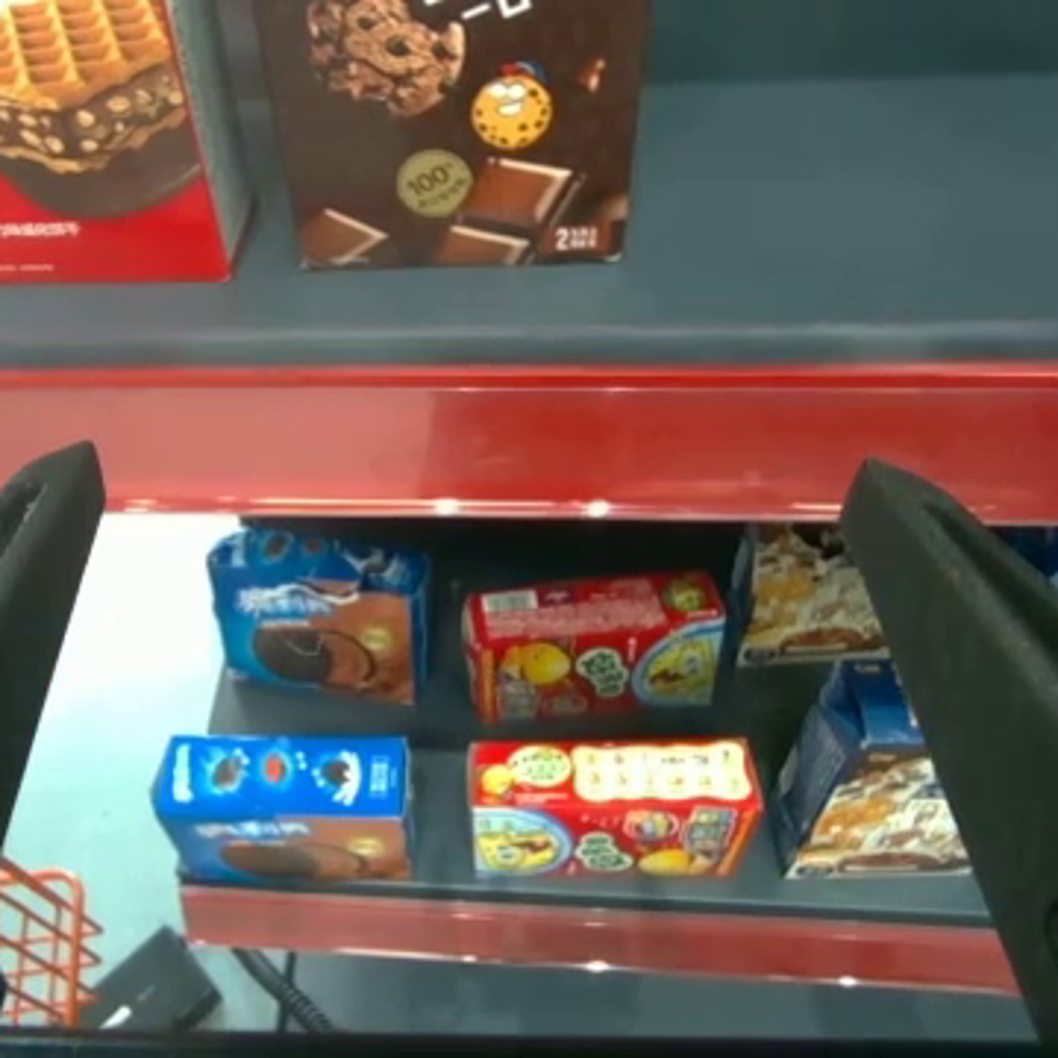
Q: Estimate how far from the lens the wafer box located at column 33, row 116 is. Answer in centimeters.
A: It's about 24 cm away.
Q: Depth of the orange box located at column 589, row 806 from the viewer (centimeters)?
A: I'd say 50 cm.
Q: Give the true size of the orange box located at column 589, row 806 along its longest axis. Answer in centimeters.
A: around 15 cm
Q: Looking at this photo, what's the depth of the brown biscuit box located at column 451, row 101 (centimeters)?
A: That's 23 cm.
